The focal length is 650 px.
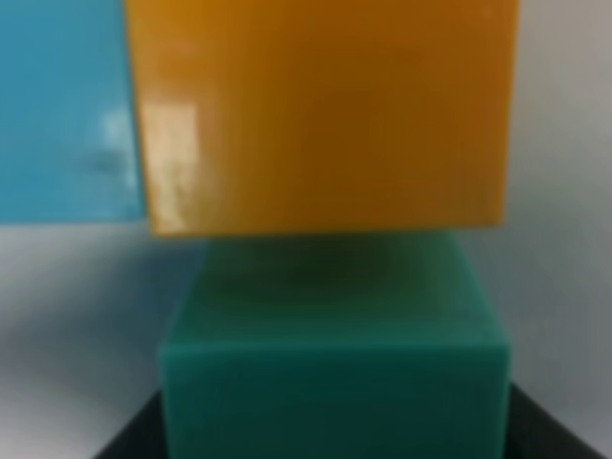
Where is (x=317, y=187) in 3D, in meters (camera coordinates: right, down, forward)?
(0.001, -0.005, 0.071)

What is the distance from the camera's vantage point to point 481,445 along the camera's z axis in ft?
0.252

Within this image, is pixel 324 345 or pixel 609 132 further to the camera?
pixel 609 132

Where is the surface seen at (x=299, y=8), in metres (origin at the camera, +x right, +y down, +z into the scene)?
(-0.001, -0.022, 0.066)

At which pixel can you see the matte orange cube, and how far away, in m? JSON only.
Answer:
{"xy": [322, 90], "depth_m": 0.068}

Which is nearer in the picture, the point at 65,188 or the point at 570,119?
the point at 65,188

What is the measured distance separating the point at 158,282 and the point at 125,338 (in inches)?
0.46

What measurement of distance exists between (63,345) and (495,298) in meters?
0.073

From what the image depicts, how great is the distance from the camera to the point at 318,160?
7.0 cm

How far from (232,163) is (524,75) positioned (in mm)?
55

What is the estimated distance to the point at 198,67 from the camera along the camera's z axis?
0.220ft

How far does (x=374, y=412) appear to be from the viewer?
7.5 cm

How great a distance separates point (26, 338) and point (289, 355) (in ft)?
0.191

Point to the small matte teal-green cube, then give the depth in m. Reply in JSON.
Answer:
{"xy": [332, 382], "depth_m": 0.073}

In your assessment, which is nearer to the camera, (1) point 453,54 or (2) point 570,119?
(1) point 453,54

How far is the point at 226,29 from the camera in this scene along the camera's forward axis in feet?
0.218

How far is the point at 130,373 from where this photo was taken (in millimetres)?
114

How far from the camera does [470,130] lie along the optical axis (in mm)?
70

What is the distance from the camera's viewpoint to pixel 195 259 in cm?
10.9
